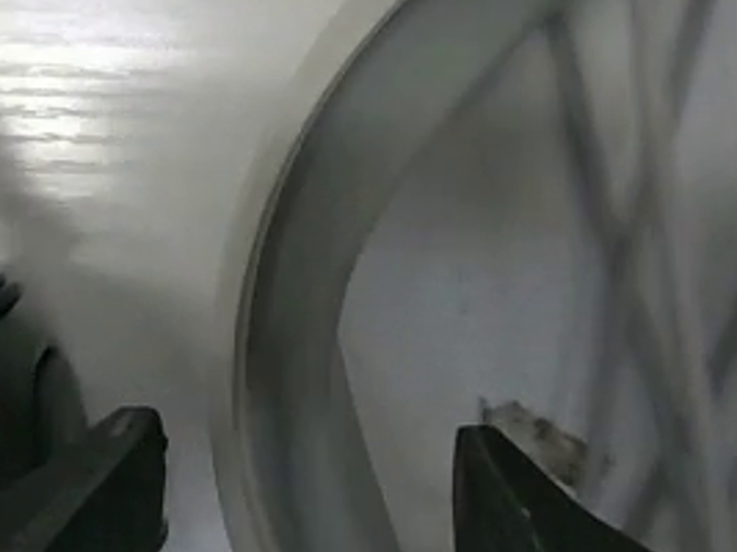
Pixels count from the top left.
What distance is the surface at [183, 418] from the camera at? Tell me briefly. Around 210 mm.
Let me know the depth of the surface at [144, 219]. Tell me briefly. About 201 mm from the camera.
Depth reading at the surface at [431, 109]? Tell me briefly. Approximately 162 mm.
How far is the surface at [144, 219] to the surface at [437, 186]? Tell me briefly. Roughly 55 mm.
